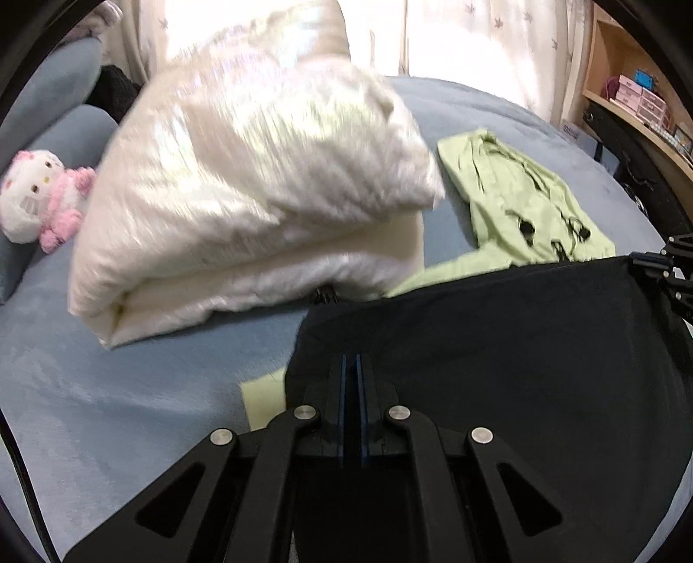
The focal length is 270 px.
Point (189,160) vs point (437,182), which is nearer the lens? point (189,160)
Which is nearer to the camera, would you say: point (158,393) or point (297,94)? point (297,94)
checking depth order, point (197,184) or point (326,407) nearer the camera? point (326,407)
Estimate the camera's range to point (436,299). Answer in cm. 15 centimeters
I need the actual distance from point (326,407) to point (197,184), not the on-screen one. Answer in cm. 11 centimeters
